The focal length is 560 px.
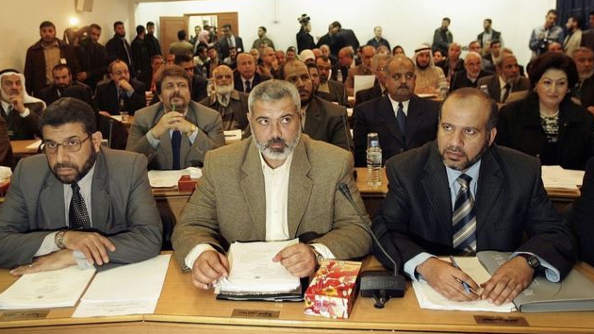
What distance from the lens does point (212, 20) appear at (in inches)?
566

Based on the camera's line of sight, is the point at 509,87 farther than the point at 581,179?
Yes

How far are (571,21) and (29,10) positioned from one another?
33.1 feet

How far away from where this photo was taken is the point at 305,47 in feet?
45.5

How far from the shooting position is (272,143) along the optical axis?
2.34m

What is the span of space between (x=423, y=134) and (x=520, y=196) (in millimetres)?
1973

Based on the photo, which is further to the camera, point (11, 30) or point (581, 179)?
point (11, 30)

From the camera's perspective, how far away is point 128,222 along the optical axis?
238 cm

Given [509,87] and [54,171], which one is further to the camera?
[509,87]

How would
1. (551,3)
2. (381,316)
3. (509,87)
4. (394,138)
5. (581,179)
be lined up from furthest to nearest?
(551,3) > (509,87) > (394,138) > (581,179) > (381,316)

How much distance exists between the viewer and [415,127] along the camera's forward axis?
13.6ft

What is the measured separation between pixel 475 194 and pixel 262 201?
873 millimetres

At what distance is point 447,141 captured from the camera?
7.13ft

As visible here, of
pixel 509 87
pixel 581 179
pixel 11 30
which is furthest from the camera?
pixel 11 30

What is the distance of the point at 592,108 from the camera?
18.3ft

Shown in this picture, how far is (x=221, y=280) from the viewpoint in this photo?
1844 millimetres

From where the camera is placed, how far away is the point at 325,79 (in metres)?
6.94

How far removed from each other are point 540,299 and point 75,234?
163cm

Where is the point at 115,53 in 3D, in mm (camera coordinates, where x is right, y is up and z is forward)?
(-3474, 2175, 10615)

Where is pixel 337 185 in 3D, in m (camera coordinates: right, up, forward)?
(0.17, -0.08, 2.35)

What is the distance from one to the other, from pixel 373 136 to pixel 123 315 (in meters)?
2.24

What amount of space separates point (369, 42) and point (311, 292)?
516 inches

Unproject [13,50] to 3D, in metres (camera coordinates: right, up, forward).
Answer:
(-4.18, 1.72, 8.19)
